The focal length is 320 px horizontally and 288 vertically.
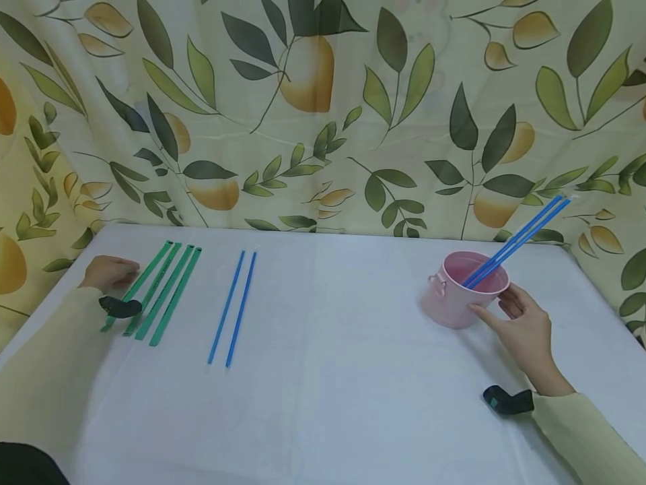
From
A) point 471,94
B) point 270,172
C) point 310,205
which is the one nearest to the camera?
point 471,94

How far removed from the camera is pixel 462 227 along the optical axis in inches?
27.63

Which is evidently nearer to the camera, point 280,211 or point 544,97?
point 544,97

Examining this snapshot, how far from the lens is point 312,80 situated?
0.486 meters

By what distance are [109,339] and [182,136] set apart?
38.7 cm

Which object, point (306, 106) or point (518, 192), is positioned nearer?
point (306, 106)

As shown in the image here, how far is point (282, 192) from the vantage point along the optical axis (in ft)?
2.073

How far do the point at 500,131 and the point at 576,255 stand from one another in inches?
13.66

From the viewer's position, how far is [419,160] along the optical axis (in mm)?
573

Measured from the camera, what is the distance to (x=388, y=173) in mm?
596

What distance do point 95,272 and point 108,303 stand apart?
0.067m

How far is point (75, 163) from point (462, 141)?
0.695 metres

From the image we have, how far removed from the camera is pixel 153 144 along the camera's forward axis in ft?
1.838

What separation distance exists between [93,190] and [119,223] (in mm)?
110

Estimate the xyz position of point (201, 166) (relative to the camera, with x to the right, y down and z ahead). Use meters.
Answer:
(-0.226, -0.155, 0.575)

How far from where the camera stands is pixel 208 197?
632mm

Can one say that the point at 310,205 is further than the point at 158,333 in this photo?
Yes

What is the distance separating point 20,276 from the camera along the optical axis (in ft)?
1.669

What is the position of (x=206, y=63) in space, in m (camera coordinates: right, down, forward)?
(-0.166, -0.282, 0.443)

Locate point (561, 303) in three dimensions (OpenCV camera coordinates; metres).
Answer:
(0.408, 0.117, 0.605)

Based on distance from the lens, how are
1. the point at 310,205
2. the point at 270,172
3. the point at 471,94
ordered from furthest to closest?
the point at 310,205 > the point at 270,172 > the point at 471,94

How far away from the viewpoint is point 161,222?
27.10 inches

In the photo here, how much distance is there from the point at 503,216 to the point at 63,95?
2.697 feet
